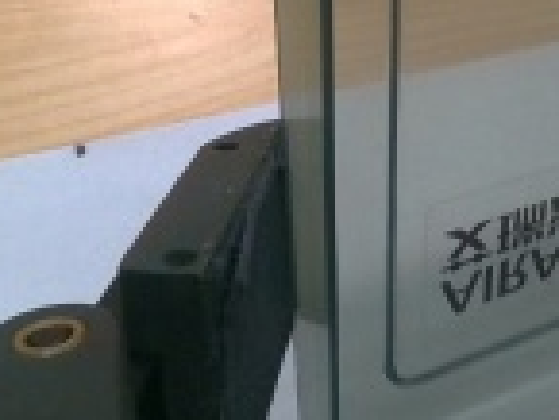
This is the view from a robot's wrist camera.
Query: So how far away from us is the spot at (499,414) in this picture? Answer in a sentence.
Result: The picture puts the spot at (499,414) at a depth of 4.5 inches.
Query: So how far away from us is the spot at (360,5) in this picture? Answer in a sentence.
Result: The picture puts the spot at (360,5) at a depth of 3.3 inches.
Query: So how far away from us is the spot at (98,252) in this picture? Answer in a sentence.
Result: The picture puts the spot at (98,252) at a depth of 6.9 inches.
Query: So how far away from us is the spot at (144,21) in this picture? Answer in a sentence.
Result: The picture puts the spot at (144,21) at a depth of 9.3 inches.
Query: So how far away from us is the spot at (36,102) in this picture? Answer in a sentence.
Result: The picture puts the spot at (36,102) at a depth of 8.6 inches.
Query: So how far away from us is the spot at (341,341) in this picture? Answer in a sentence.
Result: The picture puts the spot at (341,341) at a depth of 3.9 inches.
